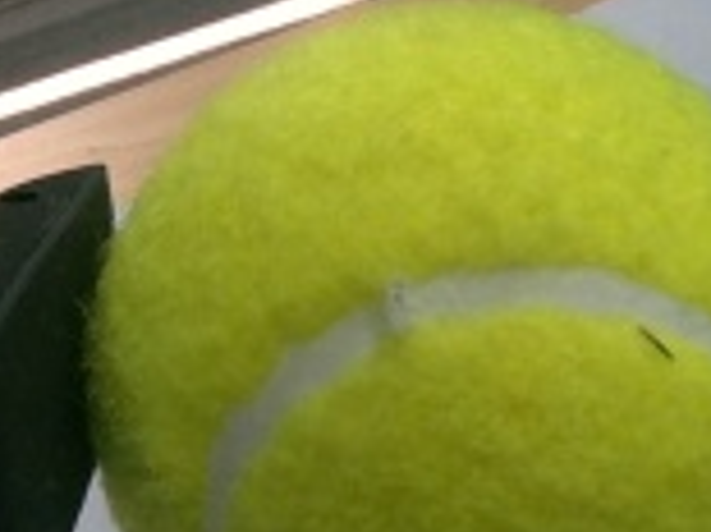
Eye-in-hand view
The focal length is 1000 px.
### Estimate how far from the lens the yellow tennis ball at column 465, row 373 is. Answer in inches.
2.8in

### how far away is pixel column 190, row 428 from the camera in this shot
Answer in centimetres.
8.4cm

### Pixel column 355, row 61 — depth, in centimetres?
8.5cm

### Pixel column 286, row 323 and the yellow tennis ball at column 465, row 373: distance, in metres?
0.015m

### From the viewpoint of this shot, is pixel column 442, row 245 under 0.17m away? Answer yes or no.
yes

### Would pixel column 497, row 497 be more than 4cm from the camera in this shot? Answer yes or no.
yes

